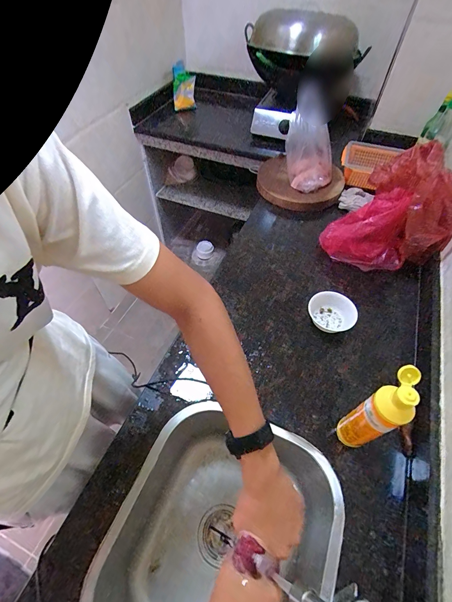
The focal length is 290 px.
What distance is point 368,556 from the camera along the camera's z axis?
48.1cm

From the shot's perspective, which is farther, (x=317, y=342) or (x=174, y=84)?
(x=174, y=84)

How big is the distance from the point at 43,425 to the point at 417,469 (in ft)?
2.113

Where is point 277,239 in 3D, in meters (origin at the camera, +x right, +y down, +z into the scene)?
(0.275, -0.325, 1.557)

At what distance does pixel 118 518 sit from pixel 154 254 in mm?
489

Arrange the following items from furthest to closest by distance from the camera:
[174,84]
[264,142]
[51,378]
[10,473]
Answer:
1. [174,84]
2. [264,142]
3. [51,378]
4. [10,473]

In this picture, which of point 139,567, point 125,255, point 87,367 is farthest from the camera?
point 139,567

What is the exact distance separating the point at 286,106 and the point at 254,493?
1.276m

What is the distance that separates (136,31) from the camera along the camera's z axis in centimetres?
136.1

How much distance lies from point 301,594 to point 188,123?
68.90 inches

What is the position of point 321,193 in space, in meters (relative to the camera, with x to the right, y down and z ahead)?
(0.370, -0.415, 1.130)

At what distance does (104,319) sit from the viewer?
5.719 ft

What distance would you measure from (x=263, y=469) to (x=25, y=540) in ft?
4.354

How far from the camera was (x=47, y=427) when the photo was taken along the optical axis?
445 mm

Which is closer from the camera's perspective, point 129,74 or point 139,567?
point 139,567

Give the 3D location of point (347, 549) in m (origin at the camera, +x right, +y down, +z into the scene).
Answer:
(0.204, 0.415, 0.489)

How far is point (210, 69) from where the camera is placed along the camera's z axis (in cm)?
178.2

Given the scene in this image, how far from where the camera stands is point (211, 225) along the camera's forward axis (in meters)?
1.845

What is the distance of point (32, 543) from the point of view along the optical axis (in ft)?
3.728

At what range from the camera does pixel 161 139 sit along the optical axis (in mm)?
1456

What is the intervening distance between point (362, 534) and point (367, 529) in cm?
1.1

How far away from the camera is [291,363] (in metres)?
0.682

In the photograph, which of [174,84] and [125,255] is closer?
[125,255]
